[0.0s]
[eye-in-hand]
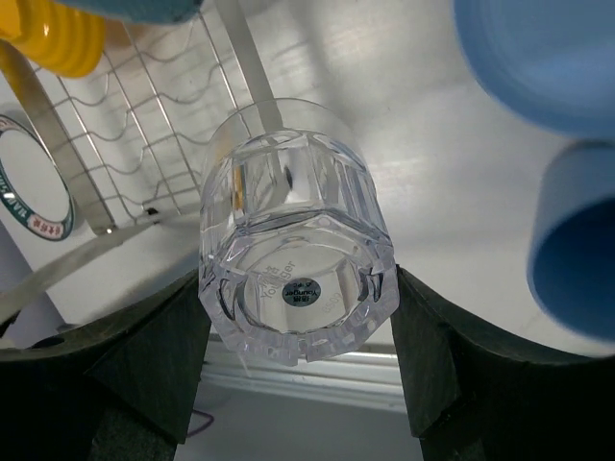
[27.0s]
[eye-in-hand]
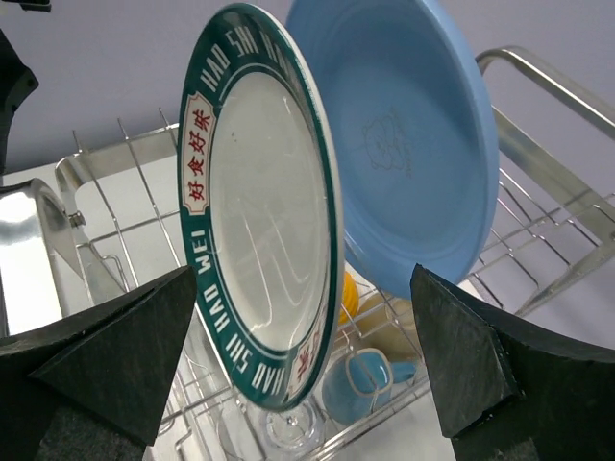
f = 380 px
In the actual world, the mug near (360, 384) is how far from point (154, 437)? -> 32.1 centimeters.
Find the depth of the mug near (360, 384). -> 40.1 centimeters.
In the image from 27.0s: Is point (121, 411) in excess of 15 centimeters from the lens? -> Nope.
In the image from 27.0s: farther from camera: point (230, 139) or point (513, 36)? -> Point (513, 36).
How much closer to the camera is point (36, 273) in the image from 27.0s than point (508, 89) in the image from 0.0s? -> 9.1 centimeters.
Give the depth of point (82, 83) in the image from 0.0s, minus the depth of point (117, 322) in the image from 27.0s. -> 35.2 centimeters.
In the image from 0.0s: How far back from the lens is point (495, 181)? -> 30.1 centimeters.
